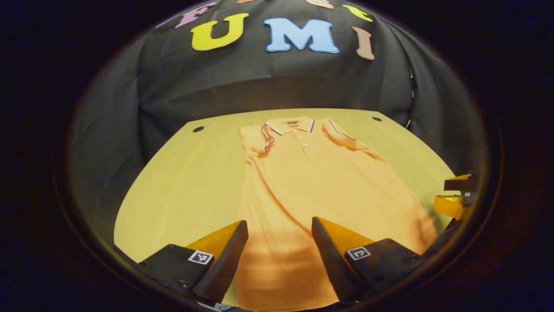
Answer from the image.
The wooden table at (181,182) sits 11.1 inches from the camera.
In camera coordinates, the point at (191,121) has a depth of 26.5 inches.
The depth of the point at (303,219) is 7.7 inches.
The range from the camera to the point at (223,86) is 22.7 inches.
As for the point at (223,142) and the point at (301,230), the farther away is the point at (223,142).
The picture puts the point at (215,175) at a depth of 11.8 inches.
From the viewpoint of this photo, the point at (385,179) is 9.5 inches away.
